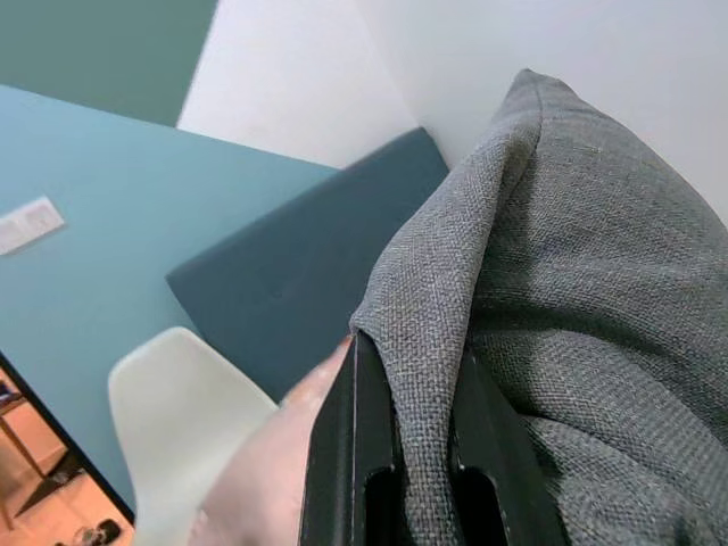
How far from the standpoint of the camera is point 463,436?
0.069 meters

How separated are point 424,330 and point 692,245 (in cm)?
8.2

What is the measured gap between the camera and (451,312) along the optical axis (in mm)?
85

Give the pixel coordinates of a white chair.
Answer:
(181,421)

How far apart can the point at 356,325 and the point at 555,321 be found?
4.5cm

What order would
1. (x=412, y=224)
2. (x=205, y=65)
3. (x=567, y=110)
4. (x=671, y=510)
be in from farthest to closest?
(x=205, y=65)
(x=567, y=110)
(x=412, y=224)
(x=671, y=510)

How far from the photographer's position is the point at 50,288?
0.974 m

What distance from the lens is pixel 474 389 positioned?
0.076 meters

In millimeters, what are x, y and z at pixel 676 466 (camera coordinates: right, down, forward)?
(51, 33, 75)

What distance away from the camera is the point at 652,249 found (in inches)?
4.42

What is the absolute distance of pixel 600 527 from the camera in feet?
0.216

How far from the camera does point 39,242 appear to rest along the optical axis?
95.1 centimetres

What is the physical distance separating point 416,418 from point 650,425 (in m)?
0.042

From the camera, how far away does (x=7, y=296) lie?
945 mm

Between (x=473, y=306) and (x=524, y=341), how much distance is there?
15 mm

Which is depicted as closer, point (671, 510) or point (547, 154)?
point (671, 510)

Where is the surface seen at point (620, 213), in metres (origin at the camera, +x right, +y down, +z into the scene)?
(0.066, -0.014, 0.118)

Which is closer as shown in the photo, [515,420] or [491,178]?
[515,420]
